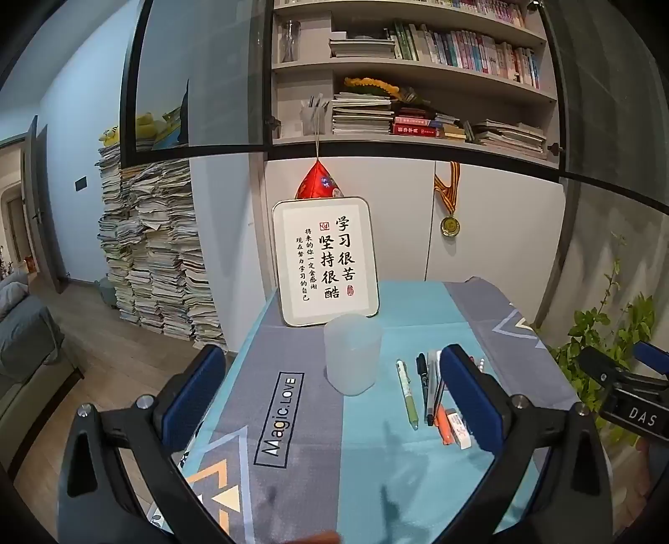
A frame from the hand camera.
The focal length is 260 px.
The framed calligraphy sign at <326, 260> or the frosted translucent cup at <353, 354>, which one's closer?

The frosted translucent cup

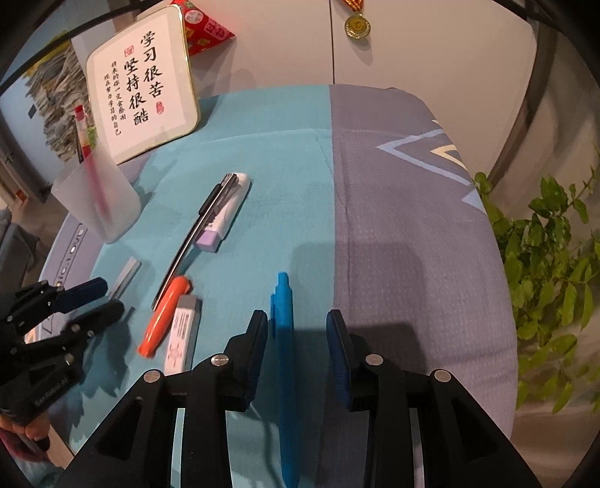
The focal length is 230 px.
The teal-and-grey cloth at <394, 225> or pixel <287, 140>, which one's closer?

The teal-and-grey cloth at <394, 225>

